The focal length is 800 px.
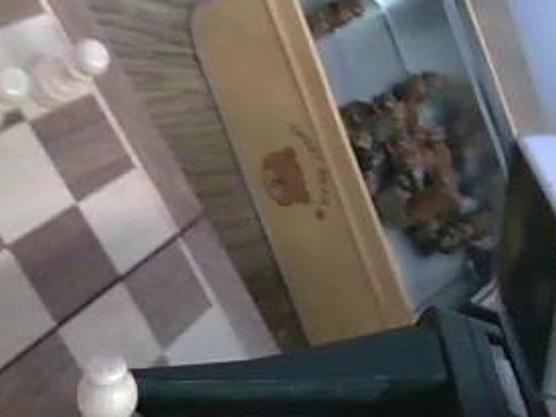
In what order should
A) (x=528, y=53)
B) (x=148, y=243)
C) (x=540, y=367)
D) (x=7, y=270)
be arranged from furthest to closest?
(x=528, y=53) → (x=148, y=243) → (x=7, y=270) → (x=540, y=367)

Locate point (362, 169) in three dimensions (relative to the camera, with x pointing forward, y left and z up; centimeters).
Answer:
(40.7, -4.3, 2.0)

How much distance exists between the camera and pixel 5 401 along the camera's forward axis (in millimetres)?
216

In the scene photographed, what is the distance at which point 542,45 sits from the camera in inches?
28.94

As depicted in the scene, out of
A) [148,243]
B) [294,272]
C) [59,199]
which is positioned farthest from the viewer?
[294,272]

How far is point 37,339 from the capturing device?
9.04 inches

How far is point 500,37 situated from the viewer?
661 millimetres

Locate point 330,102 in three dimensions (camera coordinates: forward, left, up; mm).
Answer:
(327, -21, 43)

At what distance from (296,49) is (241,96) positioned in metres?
0.036

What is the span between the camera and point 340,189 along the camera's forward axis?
1.092 feet

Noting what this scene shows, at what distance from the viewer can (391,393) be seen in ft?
0.575

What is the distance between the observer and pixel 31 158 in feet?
0.808

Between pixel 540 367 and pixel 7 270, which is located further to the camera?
pixel 7 270

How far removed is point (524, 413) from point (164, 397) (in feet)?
0.268

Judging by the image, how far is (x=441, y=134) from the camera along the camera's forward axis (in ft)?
1.578

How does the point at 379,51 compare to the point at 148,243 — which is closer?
the point at 148,243

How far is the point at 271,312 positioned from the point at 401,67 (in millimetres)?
217

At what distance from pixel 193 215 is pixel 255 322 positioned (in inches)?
1.89

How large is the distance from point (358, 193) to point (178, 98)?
0.088m

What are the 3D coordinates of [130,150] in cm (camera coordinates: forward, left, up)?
(28.0, 5.2, 2.0)

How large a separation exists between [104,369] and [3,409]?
2.81 inches

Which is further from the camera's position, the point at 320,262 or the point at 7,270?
the point at 320,262

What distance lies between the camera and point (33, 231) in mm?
239
